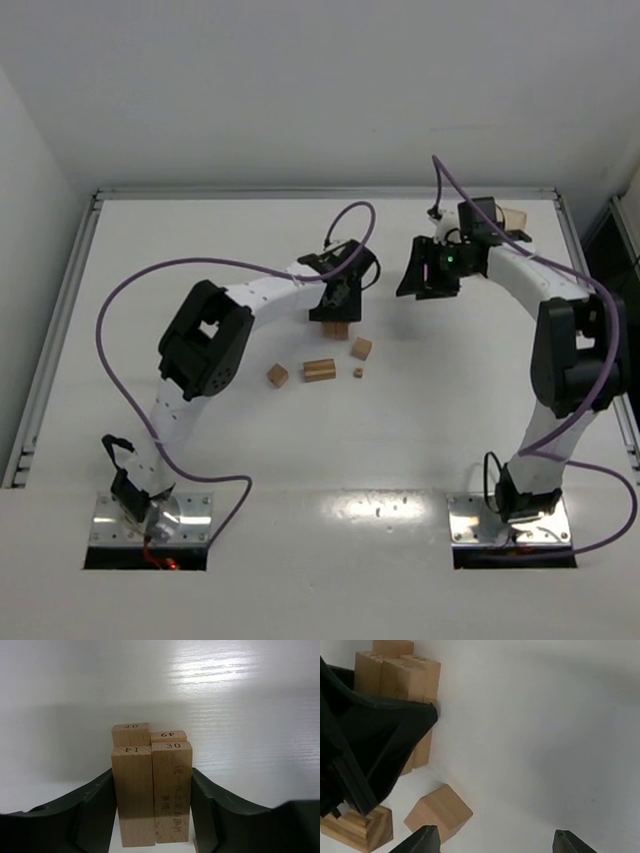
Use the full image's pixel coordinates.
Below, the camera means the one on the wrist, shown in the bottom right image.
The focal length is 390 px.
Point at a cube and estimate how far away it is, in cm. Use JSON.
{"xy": [440, 812], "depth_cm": 26.5}
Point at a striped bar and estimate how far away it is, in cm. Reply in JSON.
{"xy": [357, 828], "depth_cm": 31.1}
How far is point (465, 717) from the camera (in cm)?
25.9
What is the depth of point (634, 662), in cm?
19.5
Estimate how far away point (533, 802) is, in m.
0.252
